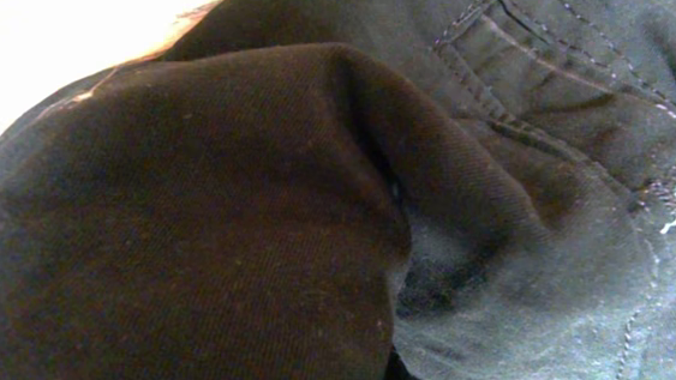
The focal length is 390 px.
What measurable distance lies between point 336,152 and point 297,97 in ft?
0.055

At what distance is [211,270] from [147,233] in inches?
0.61

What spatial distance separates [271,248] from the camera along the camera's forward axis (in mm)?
78

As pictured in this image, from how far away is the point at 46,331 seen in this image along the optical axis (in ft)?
0.206

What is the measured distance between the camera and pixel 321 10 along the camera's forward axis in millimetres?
144

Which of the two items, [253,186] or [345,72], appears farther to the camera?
[345,72]

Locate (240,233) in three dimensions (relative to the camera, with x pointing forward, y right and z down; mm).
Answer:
(79, -20, 9)

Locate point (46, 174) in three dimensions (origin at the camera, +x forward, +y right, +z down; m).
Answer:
(0.076, -0.058, -0.003)

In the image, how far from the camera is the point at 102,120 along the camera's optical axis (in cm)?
8.1

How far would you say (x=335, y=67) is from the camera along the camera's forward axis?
107mm

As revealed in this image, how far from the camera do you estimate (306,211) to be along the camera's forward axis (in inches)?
3.45

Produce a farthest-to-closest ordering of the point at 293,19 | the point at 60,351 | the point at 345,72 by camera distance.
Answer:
the point at 293,19 > the point at 345,72 > the point at 60,351

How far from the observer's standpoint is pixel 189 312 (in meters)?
0.065

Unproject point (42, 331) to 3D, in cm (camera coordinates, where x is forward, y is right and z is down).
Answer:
(6.3, -4.8, 2.3)

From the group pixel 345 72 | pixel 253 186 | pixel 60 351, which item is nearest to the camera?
pixel 60 351

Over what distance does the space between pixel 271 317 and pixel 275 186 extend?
0.032m

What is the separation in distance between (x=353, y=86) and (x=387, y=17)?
0.063 m

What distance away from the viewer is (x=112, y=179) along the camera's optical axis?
79 mm

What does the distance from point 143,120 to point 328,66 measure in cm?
4.9

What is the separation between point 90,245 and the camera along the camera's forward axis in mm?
72

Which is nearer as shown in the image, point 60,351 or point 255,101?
point 60,351

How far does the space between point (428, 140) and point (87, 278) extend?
0.301 ft
